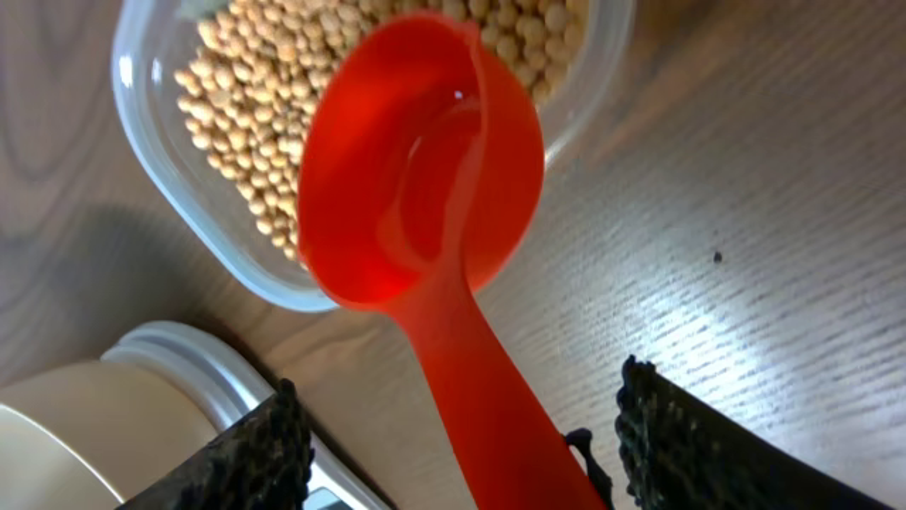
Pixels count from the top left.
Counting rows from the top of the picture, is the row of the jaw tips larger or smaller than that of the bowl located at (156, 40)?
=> The row number is larger for the jaw tips.
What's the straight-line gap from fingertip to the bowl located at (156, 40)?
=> Around 15.1 cm, I'd say.
